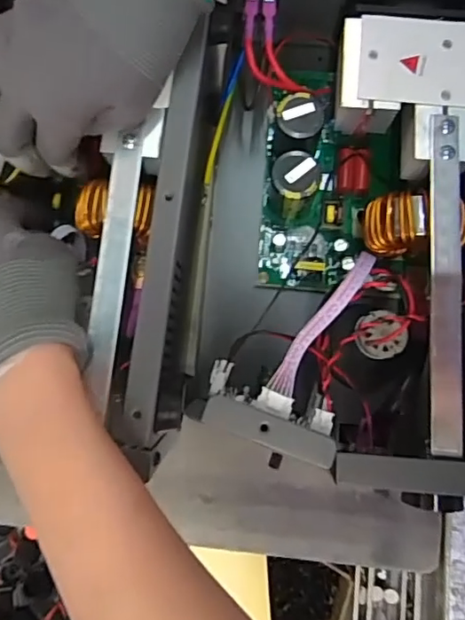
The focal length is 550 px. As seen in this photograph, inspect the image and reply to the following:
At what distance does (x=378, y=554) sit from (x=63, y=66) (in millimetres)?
382

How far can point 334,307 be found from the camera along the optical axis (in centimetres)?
28.1

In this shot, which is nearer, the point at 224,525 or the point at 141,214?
the point at 141,214

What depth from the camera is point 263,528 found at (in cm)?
42.2

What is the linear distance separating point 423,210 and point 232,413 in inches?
5.95

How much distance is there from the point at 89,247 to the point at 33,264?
82 millimetres

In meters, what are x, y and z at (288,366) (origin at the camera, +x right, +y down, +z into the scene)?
(0.029, 0.028, 0.291)

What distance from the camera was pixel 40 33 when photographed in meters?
0.241

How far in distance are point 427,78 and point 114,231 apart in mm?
191

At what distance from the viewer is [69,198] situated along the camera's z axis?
0.351 meters

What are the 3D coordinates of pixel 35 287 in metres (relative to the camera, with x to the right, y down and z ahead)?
(-0.090, -0.011, 0.251)

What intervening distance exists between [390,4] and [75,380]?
0.262 metres

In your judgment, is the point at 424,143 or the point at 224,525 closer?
the point at 424,143

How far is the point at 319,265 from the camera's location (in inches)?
13.32

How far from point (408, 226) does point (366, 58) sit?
9.7cm

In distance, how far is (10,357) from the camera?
0.767 ft

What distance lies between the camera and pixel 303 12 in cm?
35.4

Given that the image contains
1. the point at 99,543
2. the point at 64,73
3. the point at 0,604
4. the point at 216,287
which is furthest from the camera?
the point at 0,604

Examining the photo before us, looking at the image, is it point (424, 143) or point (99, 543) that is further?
point (424, 143)

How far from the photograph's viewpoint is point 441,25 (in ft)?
0.971

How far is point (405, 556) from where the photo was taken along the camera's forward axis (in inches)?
16.46

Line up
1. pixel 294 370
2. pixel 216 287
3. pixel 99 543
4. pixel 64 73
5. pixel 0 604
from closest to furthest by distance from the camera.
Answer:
pixel 99 543 → pixel 64 73 → pixel 294 370 → pixel 216 287 → pixel 0 604

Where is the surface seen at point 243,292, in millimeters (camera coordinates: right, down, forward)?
(8, -14, 416)
